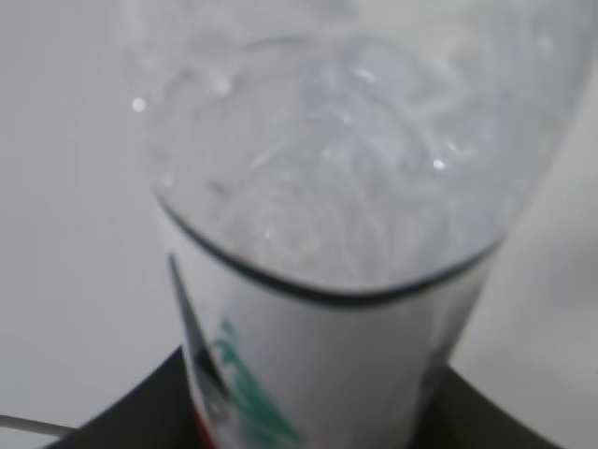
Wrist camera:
Give me the range from the camera to the point at 54,309.
(A) 0.490 m
(B) 0.300 m
(C) 0.184 m
B
What distance separates the point at 40,241 from the camera?
(A) 0.302 m
(B) 0.646 m
A
distance camera the point at 530,290
(A) 0.072 m
(B) 0.377 m
(C) 0.217 m
(D) 0.126 m
C
The point at 460,425 vs the point at 94,397, which is nearer the lens?
(A) the point at 460,425
(B) the point at 94,397
A
Looking at this photo, what's the depth of the point at 75,151?
(A) 0.318 m
(B) 0.776 m
(C) 1.212 m
(D) 0.497 m
A
I'd like to know the distance between the point at 94,397 and the point at 54,309.
(A) 0.063 m
(B) 0.111 m
(C) 0.036 m
(D) 0.196 m
A
dist the point at 102,390 to the point at 460,425?
(A) 0.134 m
(B) 0.639 m
(C) 0.293 m
(D) 0.061 m
C
